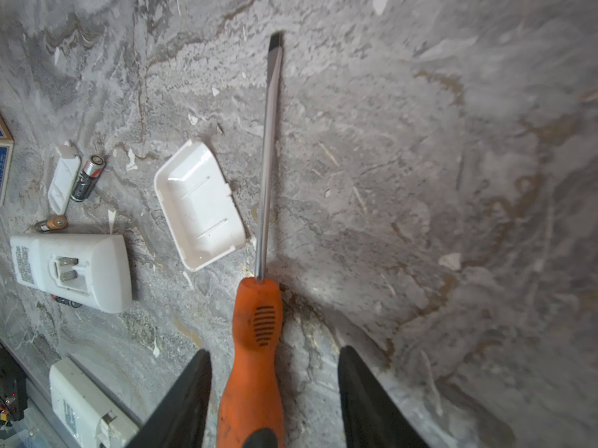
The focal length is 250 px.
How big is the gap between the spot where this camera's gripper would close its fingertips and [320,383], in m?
0.036

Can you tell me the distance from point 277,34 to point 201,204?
8.3 cm

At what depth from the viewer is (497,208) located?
3.32 inches

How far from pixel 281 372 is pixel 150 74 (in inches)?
6.69

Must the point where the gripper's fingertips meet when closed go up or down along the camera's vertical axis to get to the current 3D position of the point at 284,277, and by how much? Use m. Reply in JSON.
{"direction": "up", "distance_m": 0.026}

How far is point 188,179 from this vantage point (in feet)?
0.433

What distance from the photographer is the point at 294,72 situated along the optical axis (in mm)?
104

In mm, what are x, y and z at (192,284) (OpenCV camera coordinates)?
(-64, 34, 144)

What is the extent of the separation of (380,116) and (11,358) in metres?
0.522

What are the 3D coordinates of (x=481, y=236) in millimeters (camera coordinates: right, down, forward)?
(57, 4, 87)

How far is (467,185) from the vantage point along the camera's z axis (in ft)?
0.283

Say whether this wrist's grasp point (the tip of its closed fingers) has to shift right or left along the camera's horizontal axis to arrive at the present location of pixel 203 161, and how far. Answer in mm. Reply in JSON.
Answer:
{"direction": "left", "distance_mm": 39}

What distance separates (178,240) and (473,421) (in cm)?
14.1

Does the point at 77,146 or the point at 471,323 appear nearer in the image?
the point at 471,323

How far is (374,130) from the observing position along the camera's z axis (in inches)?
3.73

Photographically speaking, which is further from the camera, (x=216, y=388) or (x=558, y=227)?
(x=216, y=388)

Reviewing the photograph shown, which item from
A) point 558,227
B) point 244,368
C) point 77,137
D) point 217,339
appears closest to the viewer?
point 558,227

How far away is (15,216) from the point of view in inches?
9.69

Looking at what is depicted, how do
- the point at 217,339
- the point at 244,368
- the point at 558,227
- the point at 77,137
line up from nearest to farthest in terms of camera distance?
the point at 558,227 → the point at 244,368 → the point at 217,339 → the point at 77,137

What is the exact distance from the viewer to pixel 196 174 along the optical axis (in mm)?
130

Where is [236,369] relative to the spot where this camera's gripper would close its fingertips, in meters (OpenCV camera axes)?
(-0.016, 0.011, 0.015)

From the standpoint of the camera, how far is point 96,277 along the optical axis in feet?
0.484

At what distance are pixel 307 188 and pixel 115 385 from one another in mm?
230

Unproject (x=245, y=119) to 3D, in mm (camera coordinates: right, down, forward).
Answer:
(-26, -46, 116)

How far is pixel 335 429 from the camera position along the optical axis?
0.117m

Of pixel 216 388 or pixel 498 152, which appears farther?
pixel 216 388

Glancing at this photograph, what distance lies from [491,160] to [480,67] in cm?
2.6
